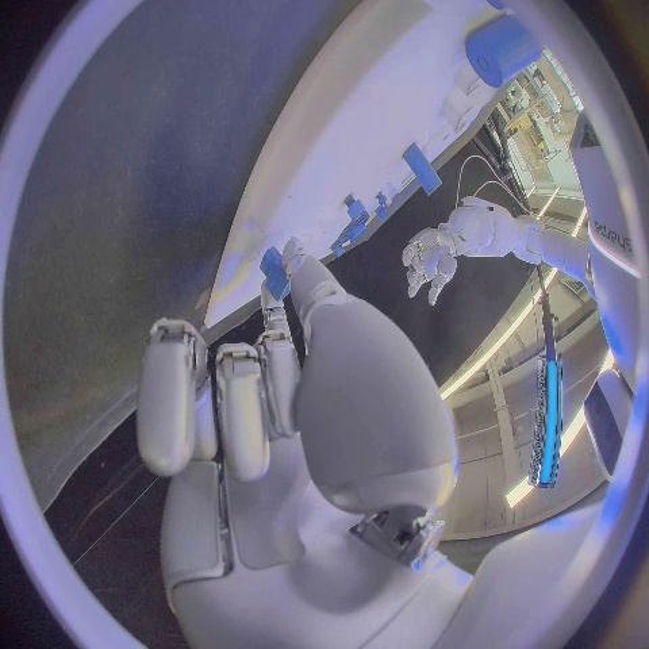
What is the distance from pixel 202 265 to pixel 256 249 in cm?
4.0

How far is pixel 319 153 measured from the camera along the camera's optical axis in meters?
0.063

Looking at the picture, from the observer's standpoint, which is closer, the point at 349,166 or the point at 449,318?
the point at 349,166

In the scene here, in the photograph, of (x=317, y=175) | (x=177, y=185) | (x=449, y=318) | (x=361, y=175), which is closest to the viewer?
(x=177, y=185)

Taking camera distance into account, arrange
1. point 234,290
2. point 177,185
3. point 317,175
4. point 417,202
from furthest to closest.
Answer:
point 417,202
point 234,290
point 317,175
point 177,185

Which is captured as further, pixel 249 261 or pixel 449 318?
pixel 449 318

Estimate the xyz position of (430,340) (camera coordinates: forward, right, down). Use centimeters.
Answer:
(108.9, 75.5, 8.4)

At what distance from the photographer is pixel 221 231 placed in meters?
0.085

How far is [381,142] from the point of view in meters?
0.084

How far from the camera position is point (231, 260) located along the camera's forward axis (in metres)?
0.106

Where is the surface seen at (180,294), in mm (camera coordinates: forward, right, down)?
(93, -85, -15)

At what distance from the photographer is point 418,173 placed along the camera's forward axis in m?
0.120

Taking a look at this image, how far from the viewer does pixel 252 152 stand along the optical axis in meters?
0.060

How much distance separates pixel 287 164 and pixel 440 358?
1389mm

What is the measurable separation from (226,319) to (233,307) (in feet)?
0.133

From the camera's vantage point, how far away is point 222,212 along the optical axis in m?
0.076

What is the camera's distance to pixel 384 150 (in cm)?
9.5

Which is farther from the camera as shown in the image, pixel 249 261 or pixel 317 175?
pixel 249 261

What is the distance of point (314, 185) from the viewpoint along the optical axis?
0.082 meters

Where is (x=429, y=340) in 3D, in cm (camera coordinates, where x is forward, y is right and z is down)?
(109.0, 74.5, 8.4)

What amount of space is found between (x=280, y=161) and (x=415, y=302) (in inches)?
45.45

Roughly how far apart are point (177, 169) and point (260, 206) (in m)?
0.041
